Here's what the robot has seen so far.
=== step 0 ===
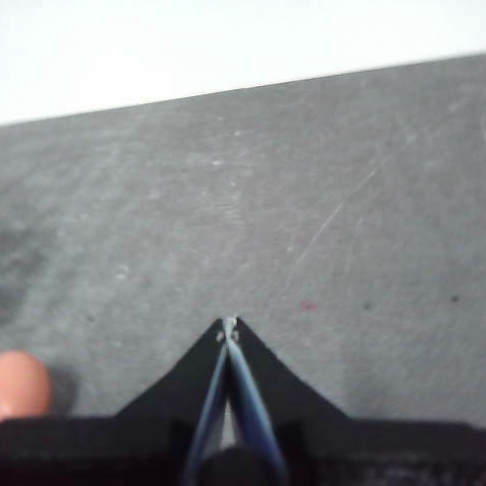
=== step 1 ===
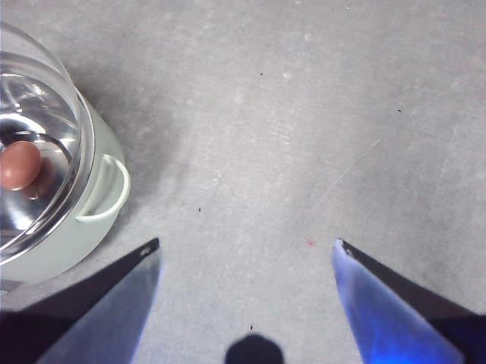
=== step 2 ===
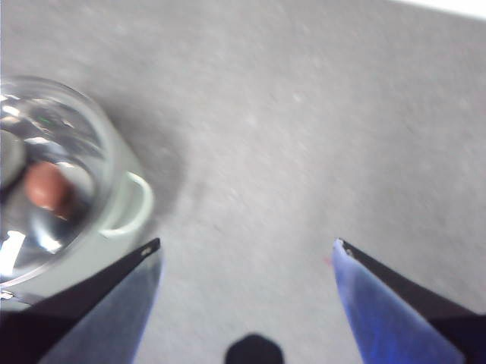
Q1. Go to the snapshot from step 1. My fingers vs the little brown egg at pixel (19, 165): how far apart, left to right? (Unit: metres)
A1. 0.255 to the left

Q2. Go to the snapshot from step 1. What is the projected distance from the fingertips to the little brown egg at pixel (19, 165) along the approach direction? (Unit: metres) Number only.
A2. 0.248

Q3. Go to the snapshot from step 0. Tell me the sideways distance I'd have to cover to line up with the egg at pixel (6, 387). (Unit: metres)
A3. 0.112 to the left

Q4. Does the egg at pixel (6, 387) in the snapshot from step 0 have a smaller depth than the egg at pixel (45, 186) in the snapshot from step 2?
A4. Yes.

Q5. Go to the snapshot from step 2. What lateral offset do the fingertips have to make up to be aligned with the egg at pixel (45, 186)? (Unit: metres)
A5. 0.236 to the left

